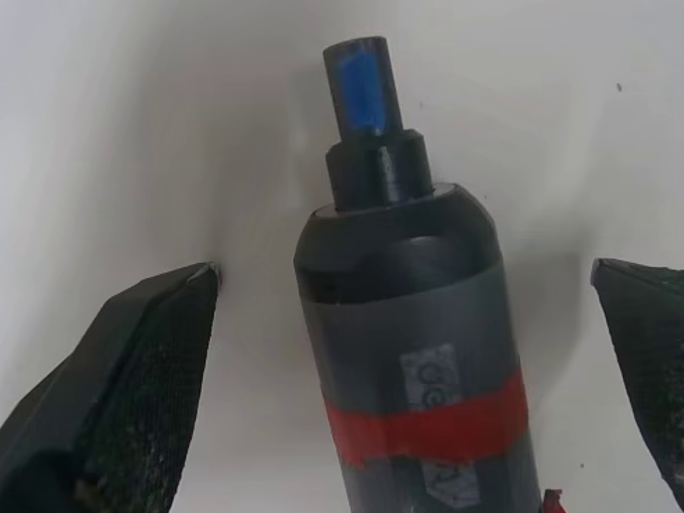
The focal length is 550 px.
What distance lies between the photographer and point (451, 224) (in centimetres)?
8.1

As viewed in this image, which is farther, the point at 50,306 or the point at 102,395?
the point at 50,306

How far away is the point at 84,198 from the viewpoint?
101 millimetres

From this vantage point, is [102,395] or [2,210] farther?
[2,210]

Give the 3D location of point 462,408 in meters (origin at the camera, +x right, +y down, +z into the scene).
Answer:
(0.018, 0.023, 0.082)

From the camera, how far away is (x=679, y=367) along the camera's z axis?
0.241ft

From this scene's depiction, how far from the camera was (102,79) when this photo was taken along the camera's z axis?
0.096m

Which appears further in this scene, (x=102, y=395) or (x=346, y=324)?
(x=346, y=324)

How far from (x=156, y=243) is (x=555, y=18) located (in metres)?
0.084

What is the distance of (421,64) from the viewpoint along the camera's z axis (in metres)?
0.096

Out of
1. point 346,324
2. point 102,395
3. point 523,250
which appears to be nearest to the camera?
point 102,395

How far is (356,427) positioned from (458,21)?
0.072m

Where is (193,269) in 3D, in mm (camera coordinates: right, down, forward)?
(-25, 2, 95)

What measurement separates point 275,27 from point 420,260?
0.161 feet

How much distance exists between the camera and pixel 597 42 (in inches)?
3.81

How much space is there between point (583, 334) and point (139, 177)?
90 millimetres

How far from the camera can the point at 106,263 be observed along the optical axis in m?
0.103

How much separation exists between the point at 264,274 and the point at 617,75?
7.6 cm

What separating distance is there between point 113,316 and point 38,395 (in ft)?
0.044

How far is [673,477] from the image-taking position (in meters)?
0.078

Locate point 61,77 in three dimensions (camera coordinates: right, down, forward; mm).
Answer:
(-49, -31, 96)

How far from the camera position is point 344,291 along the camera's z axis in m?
0.082

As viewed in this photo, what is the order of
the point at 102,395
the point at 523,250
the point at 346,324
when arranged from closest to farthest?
the point at 102,395 < the point at 346,324 < the point at 523,250
